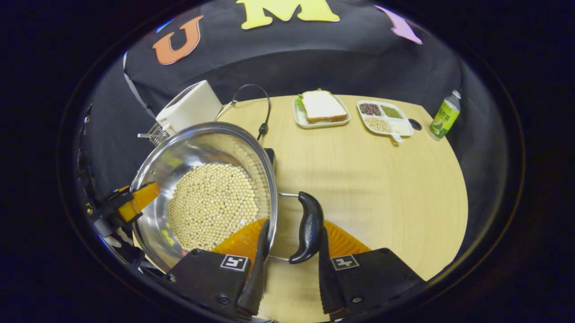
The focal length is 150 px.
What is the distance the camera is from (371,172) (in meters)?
0.274

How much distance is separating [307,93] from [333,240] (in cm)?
43.3

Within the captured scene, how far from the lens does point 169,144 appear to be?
7.62 inches

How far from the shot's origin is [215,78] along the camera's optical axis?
47.0cm

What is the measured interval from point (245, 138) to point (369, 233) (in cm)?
27.4

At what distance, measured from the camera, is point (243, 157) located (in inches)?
8.02

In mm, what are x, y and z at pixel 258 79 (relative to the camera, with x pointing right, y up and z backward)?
(-124, 401, -492)

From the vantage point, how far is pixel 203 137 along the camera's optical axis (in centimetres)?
20.5

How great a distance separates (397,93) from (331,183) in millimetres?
628

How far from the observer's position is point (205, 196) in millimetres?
201

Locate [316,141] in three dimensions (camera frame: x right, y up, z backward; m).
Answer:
(0.067, 0.063, -0.343)

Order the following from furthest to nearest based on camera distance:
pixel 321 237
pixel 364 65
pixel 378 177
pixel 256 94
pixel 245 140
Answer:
pixel 256 94
pixel 364 65
pixel 378 177
pixel 245 140
pixel 321 237

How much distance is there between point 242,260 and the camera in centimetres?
6.4

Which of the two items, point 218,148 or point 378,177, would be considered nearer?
point 218,148

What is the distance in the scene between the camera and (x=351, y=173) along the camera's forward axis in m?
0.283

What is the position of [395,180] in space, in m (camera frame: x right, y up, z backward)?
(0.234, -0.039, -0.251)

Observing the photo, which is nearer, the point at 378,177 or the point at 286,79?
the point at 378,177

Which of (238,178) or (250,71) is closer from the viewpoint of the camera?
(238,178)

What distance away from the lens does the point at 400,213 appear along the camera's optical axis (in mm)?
210

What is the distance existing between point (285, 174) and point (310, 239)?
8.26 inches

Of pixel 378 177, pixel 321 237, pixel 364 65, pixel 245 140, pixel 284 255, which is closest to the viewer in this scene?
pixel 321 237

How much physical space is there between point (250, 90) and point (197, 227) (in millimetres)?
596
